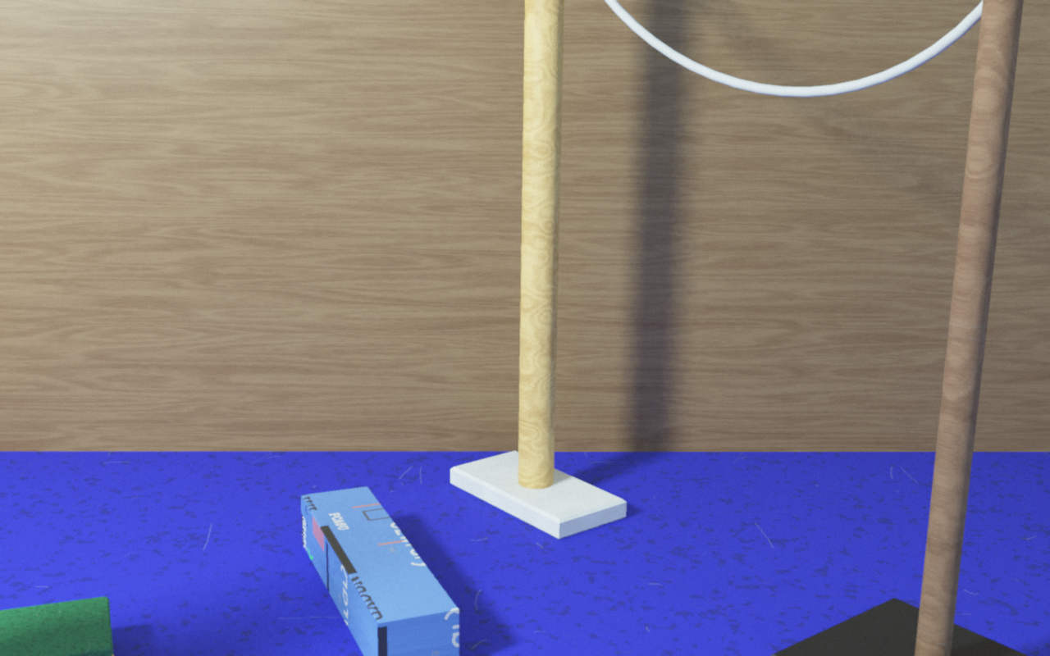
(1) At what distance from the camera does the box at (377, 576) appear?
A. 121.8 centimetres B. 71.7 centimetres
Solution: B
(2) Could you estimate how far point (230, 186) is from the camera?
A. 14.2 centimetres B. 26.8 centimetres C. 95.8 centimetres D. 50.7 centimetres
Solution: C
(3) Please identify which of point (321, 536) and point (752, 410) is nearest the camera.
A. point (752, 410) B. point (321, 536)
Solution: B
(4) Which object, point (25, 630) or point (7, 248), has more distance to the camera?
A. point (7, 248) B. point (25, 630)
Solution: A
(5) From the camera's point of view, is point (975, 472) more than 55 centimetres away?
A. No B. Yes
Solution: B
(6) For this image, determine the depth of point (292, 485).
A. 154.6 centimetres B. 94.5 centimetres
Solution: B
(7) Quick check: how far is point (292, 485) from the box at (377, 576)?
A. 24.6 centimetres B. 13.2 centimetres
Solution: A
